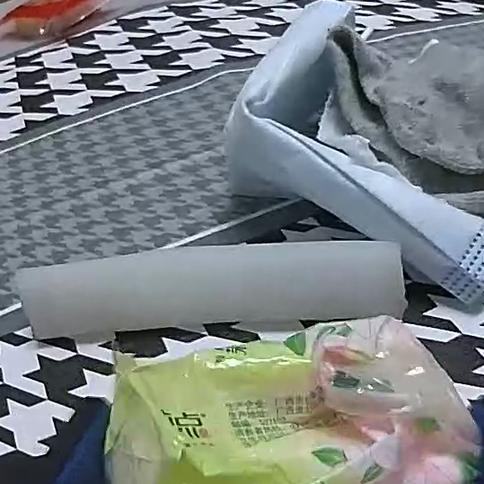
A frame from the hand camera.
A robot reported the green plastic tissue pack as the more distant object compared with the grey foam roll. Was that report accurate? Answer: no
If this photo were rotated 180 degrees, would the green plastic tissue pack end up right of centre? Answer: no
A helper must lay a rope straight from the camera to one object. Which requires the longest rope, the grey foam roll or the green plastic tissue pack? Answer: the grey foam roll
